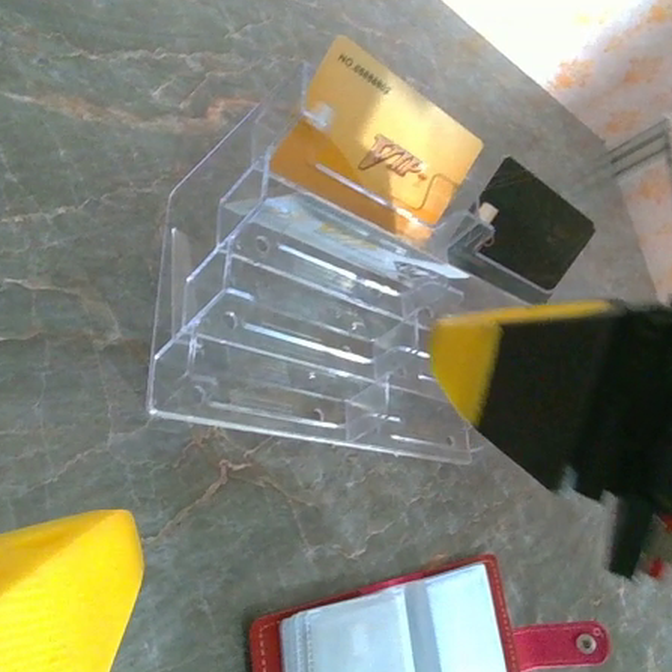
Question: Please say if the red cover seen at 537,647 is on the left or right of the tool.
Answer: right

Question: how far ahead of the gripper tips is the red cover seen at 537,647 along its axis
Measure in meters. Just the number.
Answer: 0.144

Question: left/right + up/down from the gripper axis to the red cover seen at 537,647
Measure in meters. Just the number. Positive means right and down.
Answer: 0.070, 0.232

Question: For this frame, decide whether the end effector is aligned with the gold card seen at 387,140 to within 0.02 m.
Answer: No.

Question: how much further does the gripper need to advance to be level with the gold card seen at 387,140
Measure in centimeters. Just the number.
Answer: 17.6

